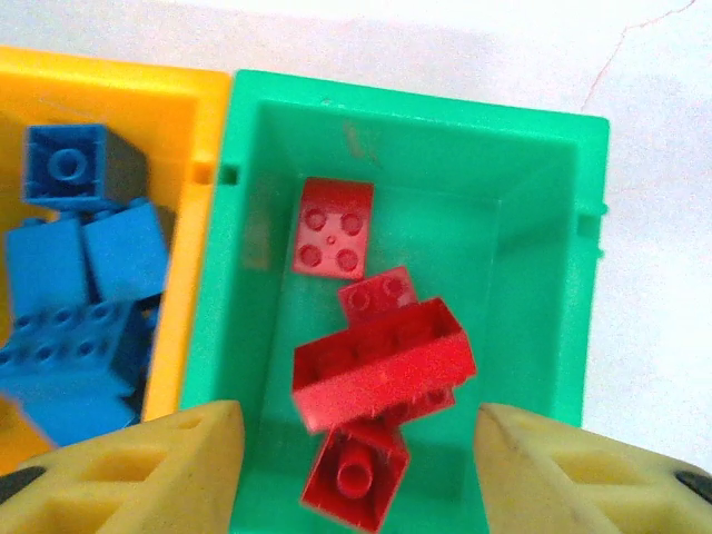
To grab the green container at column 487, row 200, should the gripper move toward the left or right side of the image?

Right

If a plate must go to the left of both the blue lego at column 80, row 169 and the red lego at column 335, row 210 in the image, which one must it go beside, the blue lego at column 80, row 169 or the red lego at column 335, row 210?

The blue lego

To help a person at the camera spot the blue lego at column 80, row 169, should I tell them it's left or right of the red lego at column 335, row 210?

Left

